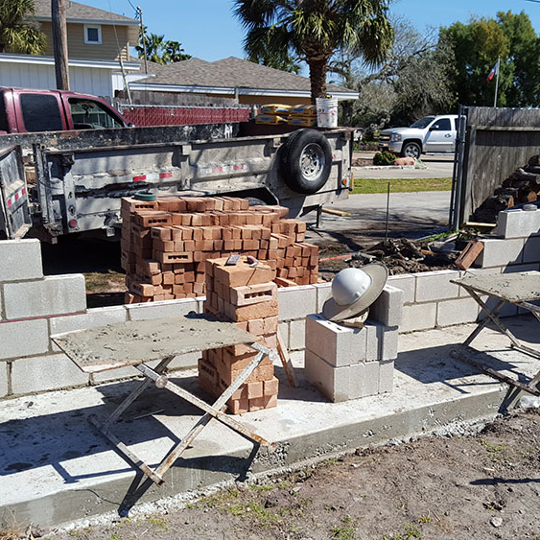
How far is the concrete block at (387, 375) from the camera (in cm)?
504.3
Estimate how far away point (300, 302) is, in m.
5.844
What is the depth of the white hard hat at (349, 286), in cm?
479.3
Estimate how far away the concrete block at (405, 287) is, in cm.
630.9
